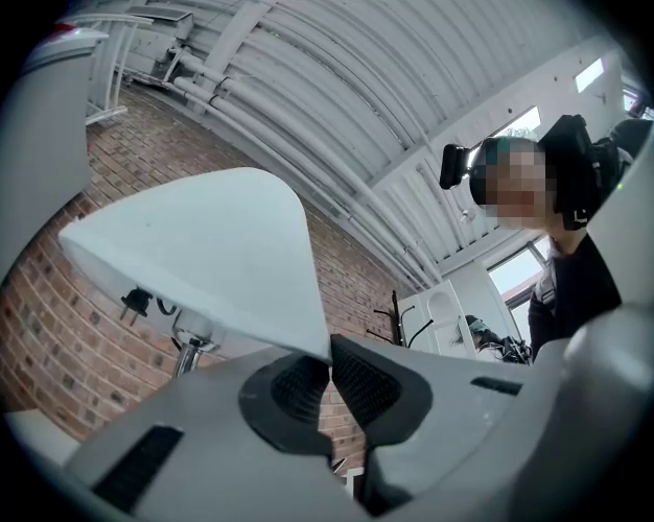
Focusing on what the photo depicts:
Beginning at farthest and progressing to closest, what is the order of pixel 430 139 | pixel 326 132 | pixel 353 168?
pixel 353 168 > pixel 326 132 > pixel 430 139

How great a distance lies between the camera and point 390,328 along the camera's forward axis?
127.6 cm

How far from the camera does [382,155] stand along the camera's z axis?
4.383ft

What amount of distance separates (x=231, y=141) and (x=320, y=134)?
31.52 inches

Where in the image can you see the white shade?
[209,253]

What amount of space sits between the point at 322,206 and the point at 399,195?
2.951 ft

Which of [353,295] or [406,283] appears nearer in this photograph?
[353,295]

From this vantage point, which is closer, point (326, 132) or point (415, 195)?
point (326, 132)

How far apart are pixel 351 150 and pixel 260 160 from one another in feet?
2.804

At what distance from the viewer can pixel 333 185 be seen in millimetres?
1231

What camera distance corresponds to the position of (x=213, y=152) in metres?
0.837

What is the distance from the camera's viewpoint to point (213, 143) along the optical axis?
87.4cm

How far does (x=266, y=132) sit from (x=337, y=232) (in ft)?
3.382

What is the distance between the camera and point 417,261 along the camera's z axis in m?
2.137

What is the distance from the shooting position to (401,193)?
5.253ft

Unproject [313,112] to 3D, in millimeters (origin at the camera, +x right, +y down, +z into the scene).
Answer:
(-116, -1330, 1087)

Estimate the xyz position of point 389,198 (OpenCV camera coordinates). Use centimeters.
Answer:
(71.1, -71.1, 166.4)

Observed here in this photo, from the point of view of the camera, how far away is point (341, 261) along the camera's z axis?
126.7 centimetres
